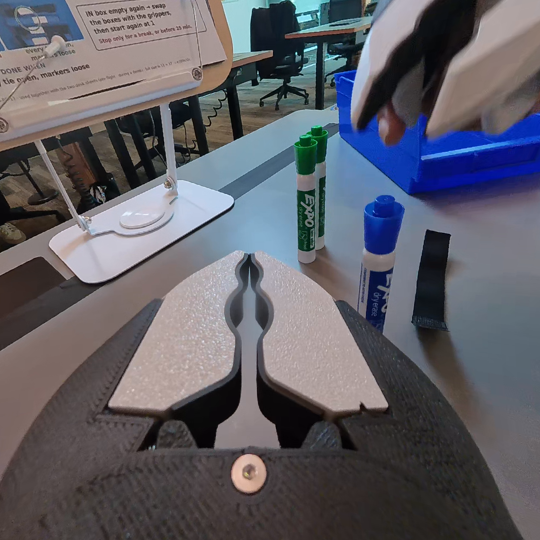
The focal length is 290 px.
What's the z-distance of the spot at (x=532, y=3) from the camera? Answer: 4.2 in
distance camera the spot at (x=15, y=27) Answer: 8.9 in
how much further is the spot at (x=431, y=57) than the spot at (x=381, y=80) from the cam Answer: 1.1 in
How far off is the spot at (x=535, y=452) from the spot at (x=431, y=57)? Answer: 8.5 in
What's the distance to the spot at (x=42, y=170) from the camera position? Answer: 115.6 in
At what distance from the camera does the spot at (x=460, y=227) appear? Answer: 12.8 in
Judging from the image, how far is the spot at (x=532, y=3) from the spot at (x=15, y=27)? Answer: 13.2 in
